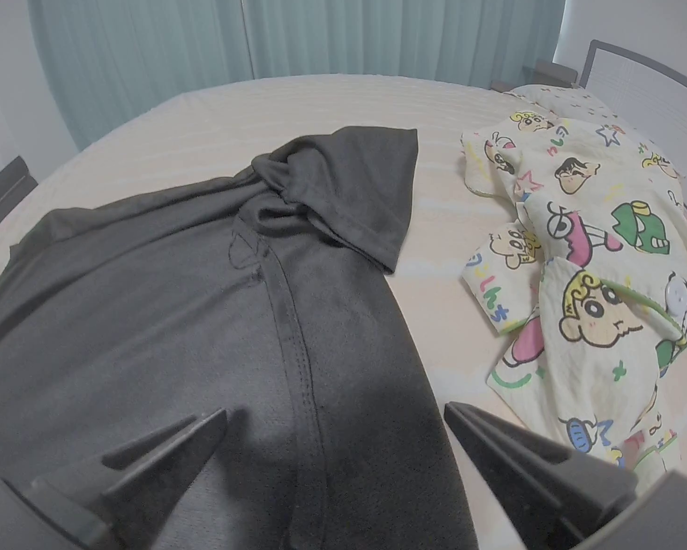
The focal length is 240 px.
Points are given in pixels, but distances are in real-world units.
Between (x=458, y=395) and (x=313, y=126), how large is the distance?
37.5 centimetres

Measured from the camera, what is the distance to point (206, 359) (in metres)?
0.11

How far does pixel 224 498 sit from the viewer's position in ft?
0.22

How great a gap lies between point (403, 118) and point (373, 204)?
0.34m

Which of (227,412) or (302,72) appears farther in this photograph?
(302,72)

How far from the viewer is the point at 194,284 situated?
137 millimetres

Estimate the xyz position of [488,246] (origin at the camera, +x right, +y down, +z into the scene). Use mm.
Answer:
(89, -18, 137)

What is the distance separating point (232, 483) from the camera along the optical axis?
7.1 centimetres

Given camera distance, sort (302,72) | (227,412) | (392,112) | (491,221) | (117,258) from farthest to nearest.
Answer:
(302,72), (392,112), (491,221), (117,258), (227,412)

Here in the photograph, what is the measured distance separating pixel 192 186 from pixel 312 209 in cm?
15.0

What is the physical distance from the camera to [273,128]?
334 mm

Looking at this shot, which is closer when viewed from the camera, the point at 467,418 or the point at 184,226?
the point at 467,418

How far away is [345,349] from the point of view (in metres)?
0.11

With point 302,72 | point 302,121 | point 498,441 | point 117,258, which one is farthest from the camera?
point 302,72

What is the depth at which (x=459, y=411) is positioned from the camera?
0.256ft

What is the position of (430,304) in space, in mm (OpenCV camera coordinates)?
(51, 17, 137)

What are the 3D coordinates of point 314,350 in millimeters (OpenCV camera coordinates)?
(-14, 36, 113)

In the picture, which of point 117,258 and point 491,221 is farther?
point 491,221

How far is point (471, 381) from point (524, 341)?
0.03m

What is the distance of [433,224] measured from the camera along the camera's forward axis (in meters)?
0.18

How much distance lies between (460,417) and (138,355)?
0.16 meters

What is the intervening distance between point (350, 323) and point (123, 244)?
0.20 metres

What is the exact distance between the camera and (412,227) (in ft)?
0.59
